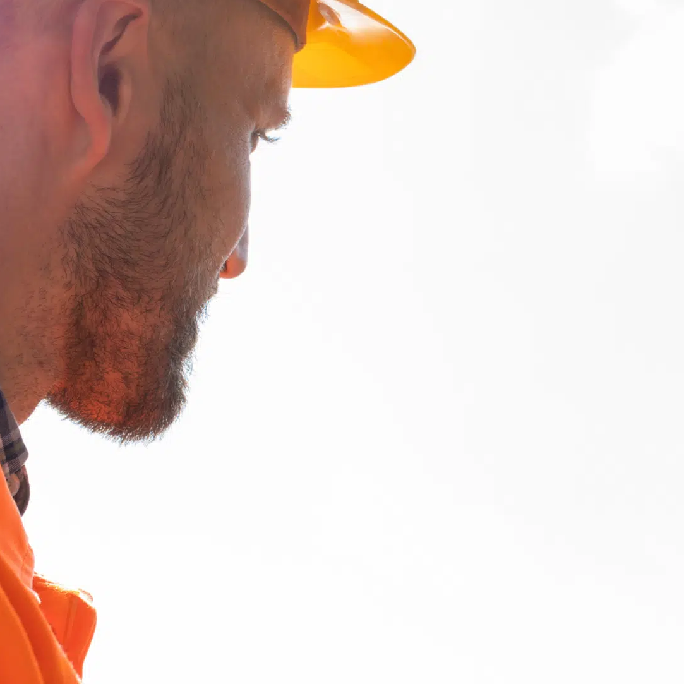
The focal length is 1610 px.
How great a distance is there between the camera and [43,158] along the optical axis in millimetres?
1337

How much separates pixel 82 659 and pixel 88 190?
395mm

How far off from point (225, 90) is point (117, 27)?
130 millimetres

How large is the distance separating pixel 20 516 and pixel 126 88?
14.4 inches

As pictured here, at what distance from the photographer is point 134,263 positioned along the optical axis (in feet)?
4.65

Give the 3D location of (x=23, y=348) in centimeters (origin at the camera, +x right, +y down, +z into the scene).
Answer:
(-26, 1, 137)

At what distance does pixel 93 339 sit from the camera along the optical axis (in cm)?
142

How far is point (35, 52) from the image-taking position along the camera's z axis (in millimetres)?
1350

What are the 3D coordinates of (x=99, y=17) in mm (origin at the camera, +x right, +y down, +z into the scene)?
(-192, -258, 1367)

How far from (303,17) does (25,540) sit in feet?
2.08

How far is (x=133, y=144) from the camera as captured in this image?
54.4 inches

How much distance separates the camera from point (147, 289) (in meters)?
1.44

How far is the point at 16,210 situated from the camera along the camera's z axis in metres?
1.33

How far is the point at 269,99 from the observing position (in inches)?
61.1

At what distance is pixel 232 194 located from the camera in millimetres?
1482

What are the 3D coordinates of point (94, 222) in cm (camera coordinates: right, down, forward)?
(-20, -10, 138)
